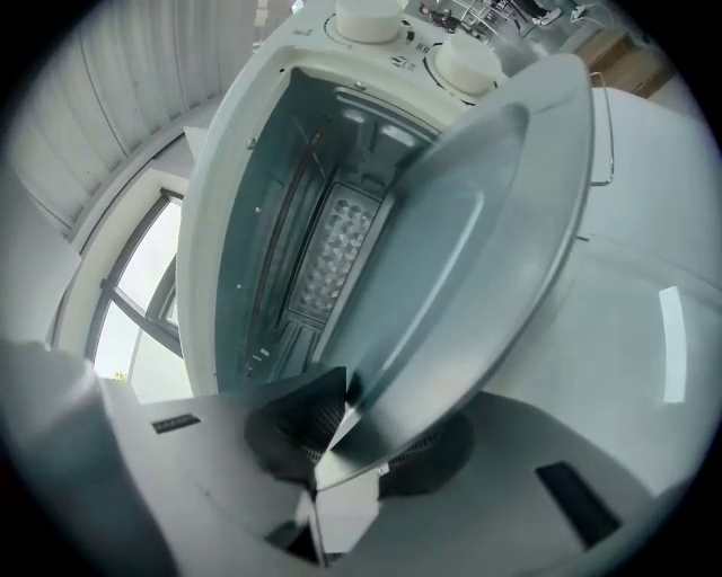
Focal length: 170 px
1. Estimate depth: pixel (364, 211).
288 millimetres
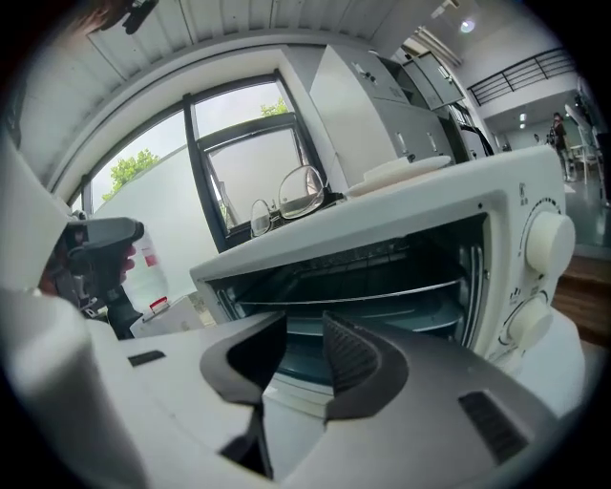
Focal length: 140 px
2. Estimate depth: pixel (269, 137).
1079 millimetres
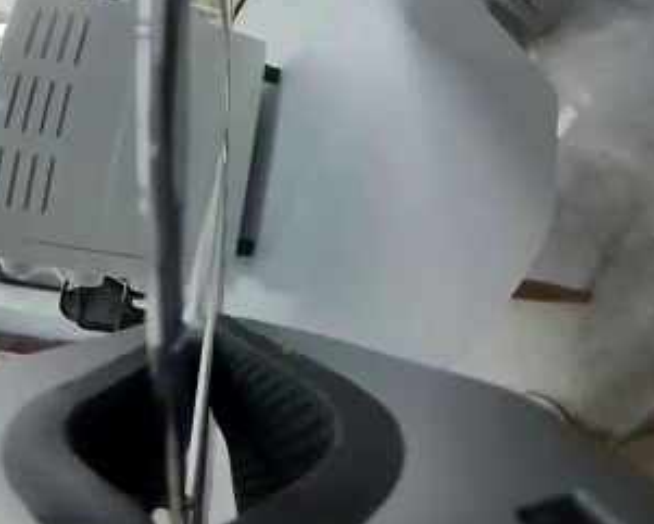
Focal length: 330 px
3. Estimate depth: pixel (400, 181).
184 millimetres
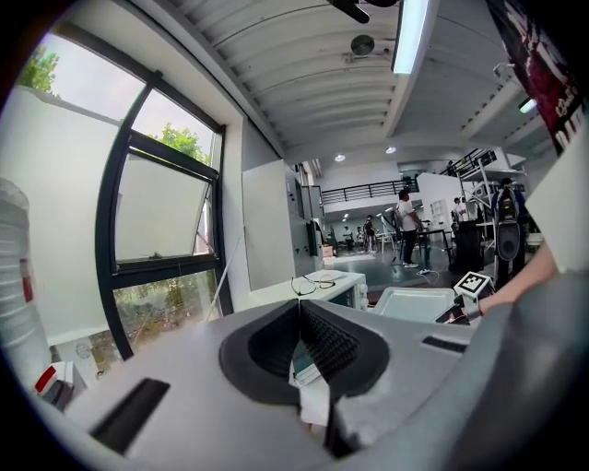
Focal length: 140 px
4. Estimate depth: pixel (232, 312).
1190 millimetres
